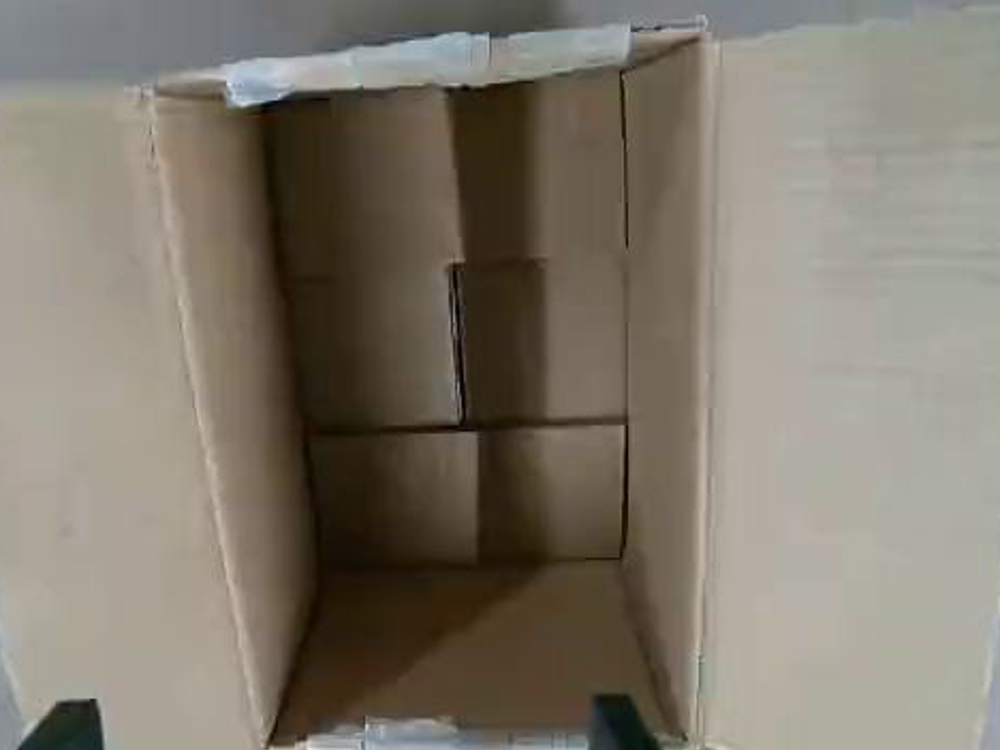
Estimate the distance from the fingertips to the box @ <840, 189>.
About 10.3 in straight-line.

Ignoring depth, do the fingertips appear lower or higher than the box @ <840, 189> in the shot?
The fingertips are lower in the shot.

